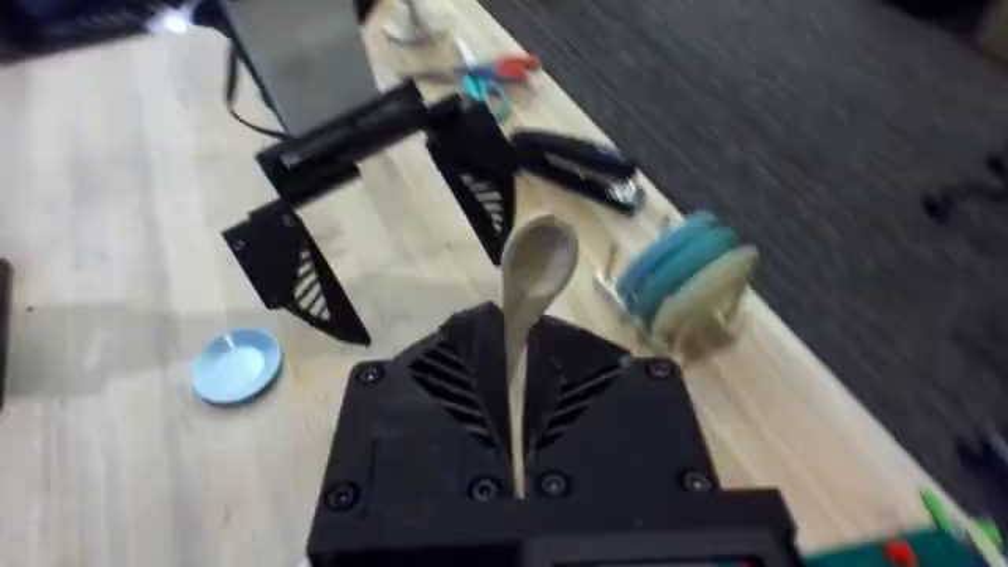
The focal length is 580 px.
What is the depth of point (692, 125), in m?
1.968
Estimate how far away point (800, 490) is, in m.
0.465
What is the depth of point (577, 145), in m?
0.657
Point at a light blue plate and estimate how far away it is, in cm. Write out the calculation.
Position in the image: (237, 366)
Opposite edges: (191, 366), (281, 366)
Size in the image = 281 - 191 = 90 px
True size ≈ 8.2 cm
Distance = focal length × true size / size in the image = 580 × 8.2 / 90 = 52.8 cm
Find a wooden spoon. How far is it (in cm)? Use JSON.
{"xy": [533, 284], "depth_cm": 20.2}
